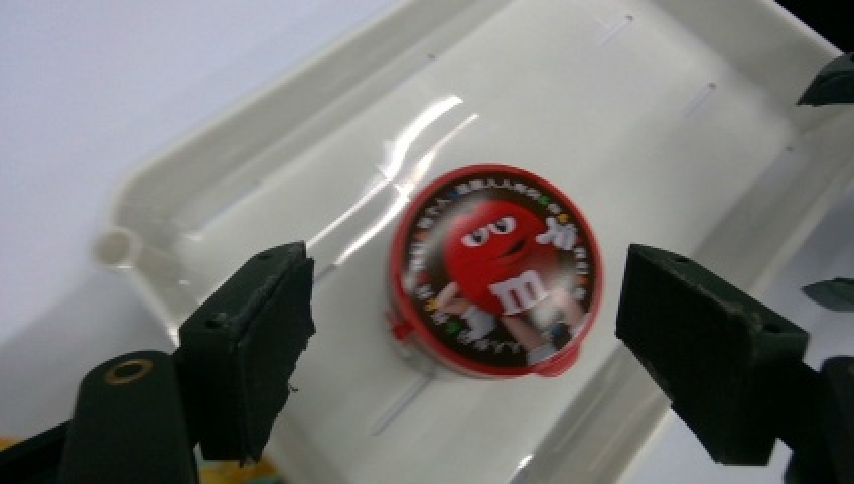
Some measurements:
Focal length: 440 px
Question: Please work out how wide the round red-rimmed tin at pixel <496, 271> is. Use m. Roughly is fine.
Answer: ~0.06 meters

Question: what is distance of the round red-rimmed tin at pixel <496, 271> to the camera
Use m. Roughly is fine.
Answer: ~0.13 meters

